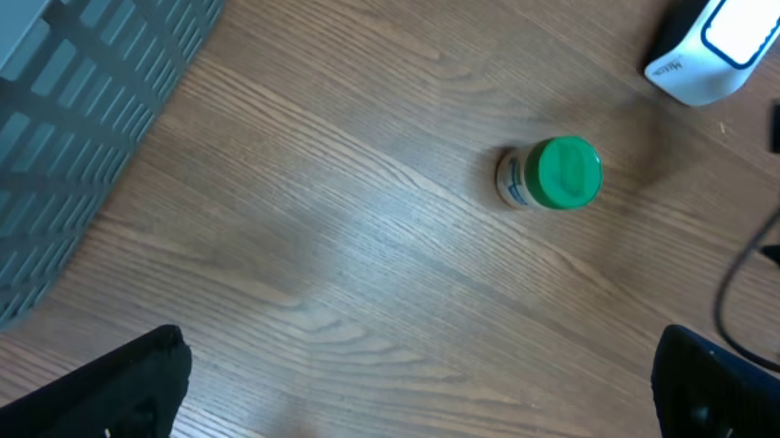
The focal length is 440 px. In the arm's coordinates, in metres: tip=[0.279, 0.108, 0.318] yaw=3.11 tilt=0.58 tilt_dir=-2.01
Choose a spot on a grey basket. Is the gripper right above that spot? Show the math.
Grey basket: at (92, 22)
Going straight down, the gripper lands at: (311, 255)
Gap right in the picture: about -0.110 m
Gap up in the picture: about 0.117 m
Picture right, in the arm's axes = (cos(yaw), sin(yaw)) = (cos(3.11), sin(3.11)) = (-1.000, 0.032)
Picture up, in the arm's axes = (-sin(yaw), cos(yaw)) = (-0.032, -1.000)
Move = gap right * picture right + gap up * picture up = -0.110 * (-1.000, 0.032) + 0.117 * (-0.032, -1.000) = (0.106, -0.121) m
Goal = tip + move = (0.279, 0.108) + (0.106, -0.121) = (0.385, -0.013) m
Length of the move = sqrt(0.106^2 + (-0.121)^2) = 0.161 m
Lined up (within 0.02 m)? 0.161 >= 0.02, so no
